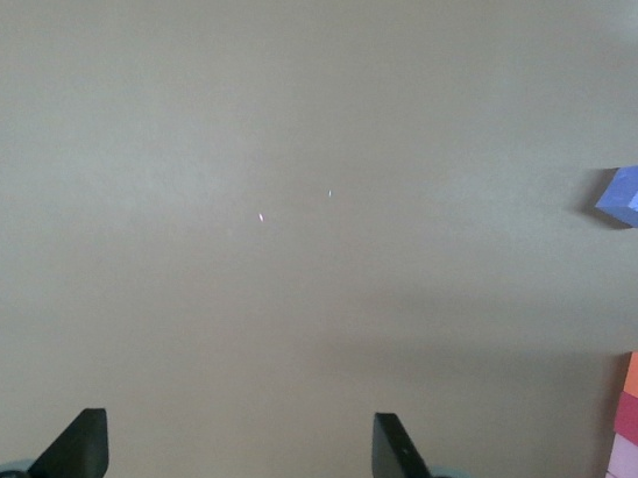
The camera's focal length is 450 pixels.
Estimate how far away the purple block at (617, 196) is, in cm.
63.4
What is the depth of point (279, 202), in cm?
63.2
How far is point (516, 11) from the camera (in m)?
0.605
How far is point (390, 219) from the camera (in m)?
0.629
